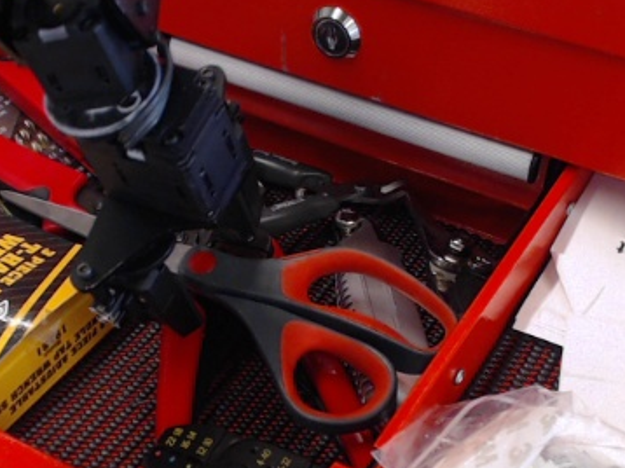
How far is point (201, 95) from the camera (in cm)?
32.7
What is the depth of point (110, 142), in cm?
33.9
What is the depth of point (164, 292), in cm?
37.7
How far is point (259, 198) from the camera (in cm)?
42.6
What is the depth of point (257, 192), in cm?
42.3
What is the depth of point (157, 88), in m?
0.330
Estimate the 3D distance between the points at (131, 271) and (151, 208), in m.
0.023
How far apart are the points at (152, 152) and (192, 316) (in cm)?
8.5
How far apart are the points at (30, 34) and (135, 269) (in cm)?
9.4
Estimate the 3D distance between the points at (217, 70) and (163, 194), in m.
0.065
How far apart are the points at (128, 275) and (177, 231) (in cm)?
2.4
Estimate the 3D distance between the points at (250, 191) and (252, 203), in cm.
0.7
